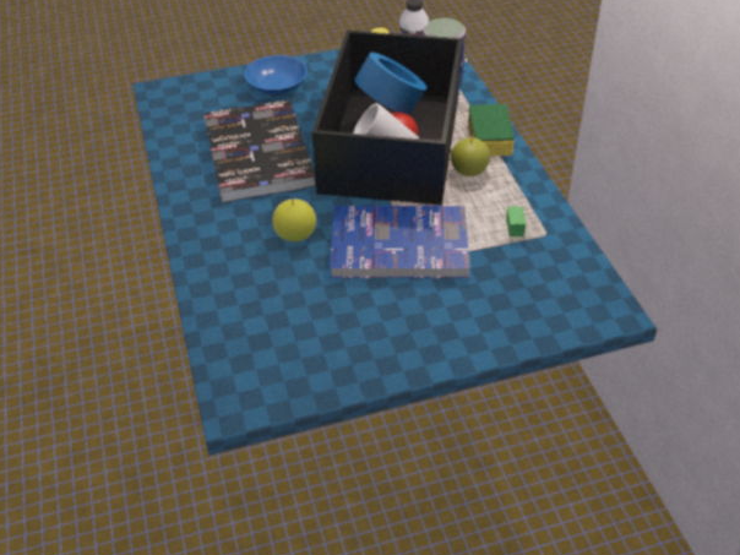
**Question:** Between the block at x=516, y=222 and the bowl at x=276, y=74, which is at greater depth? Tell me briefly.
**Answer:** The bowl is the farther one.

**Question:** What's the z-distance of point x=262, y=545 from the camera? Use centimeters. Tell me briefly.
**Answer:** 208 centimeters.

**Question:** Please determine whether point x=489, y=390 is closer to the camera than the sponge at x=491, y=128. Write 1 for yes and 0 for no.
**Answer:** 0

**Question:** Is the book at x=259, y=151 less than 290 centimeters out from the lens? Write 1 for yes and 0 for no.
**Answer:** 1

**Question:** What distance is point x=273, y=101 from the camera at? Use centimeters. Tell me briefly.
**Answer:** Maybe 165 centimeters.

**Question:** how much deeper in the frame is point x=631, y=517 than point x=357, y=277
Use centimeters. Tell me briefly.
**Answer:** About 78 centimeters further away.

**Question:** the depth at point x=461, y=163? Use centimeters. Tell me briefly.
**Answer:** Roughly 145 centimeters from the viewpoint.

